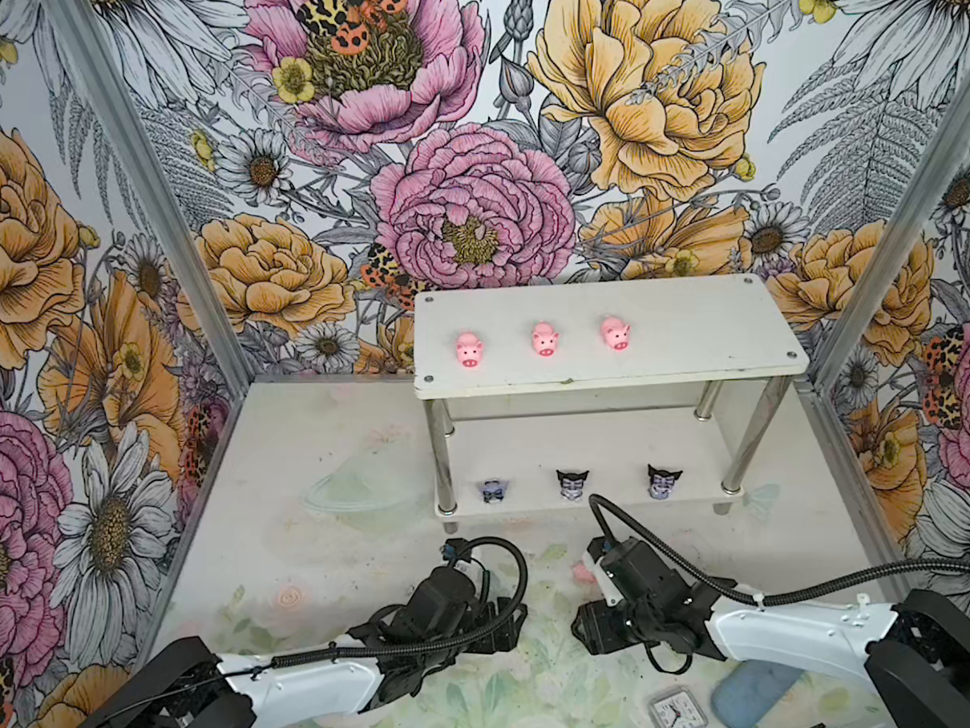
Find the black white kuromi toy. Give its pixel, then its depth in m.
(571, 483), 0.938 m
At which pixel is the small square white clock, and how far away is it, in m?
(680, 717), 0.806 m
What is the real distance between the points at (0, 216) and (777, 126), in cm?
100.6
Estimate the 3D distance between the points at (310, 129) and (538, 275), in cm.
42.7
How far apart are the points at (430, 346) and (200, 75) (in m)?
0.497
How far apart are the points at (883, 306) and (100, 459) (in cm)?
128.8
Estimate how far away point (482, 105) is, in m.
0.874
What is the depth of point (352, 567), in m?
0.967
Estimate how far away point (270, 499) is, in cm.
104.0
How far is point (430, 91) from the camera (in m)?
0.857
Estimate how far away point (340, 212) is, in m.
0.990
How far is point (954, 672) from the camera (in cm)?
49.3
